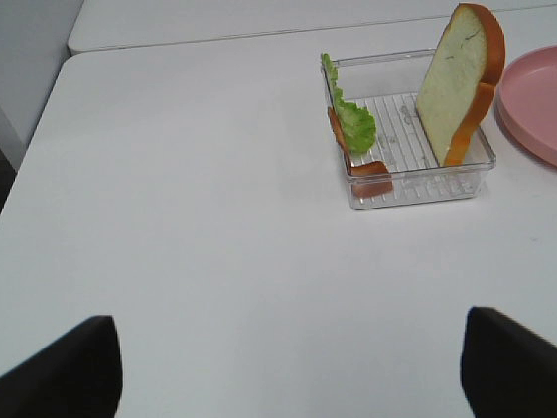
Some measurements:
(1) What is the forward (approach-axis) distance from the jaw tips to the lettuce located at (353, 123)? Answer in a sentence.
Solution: For the fingertips to be even with the lettuce located at (353, 123), the arm must advance 39.0 cm.
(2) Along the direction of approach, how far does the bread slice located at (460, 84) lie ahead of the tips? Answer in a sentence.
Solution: For the fingertips to be even with the bread slice located at (460, 84), the arm must advance 36.2 cm.
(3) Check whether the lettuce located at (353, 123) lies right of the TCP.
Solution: yes
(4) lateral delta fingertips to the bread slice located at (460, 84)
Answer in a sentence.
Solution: Taken left-right from the claw, the bread slice located at (460, 84) is located 16.3 cm to the right.
